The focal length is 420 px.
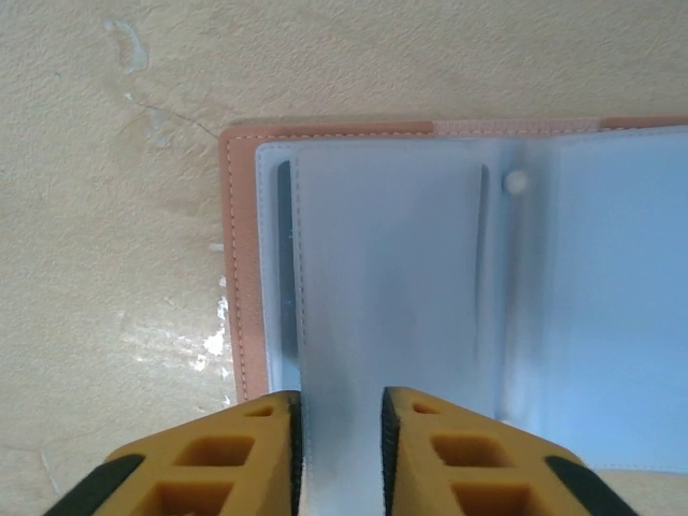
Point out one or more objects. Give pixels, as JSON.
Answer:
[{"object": "card holder", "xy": [430, 281]}]

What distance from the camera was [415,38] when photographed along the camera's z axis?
11.1 cm

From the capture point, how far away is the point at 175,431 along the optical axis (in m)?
0.071

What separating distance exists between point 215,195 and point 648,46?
0.401 feet

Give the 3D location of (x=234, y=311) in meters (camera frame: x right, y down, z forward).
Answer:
(-0.032, 0.017, 0.129)

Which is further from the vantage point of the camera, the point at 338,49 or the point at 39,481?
the point at 39,481

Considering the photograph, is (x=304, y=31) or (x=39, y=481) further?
(x=39, y=481)

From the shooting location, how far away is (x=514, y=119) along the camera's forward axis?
0.373 ft

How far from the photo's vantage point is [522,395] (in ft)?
0.399

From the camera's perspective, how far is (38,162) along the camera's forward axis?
12.4 cm

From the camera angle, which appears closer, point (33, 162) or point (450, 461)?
point (450, 461)

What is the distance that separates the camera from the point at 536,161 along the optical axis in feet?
0.368

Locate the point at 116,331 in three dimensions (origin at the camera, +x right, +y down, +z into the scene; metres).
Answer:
(-0.071, 0.024, 0.133)

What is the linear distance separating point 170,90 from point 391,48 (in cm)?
6.2

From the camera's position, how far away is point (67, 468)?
145mm

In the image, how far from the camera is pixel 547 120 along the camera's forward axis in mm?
113

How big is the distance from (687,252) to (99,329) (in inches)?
6.73

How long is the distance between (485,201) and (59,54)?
0.408 ft
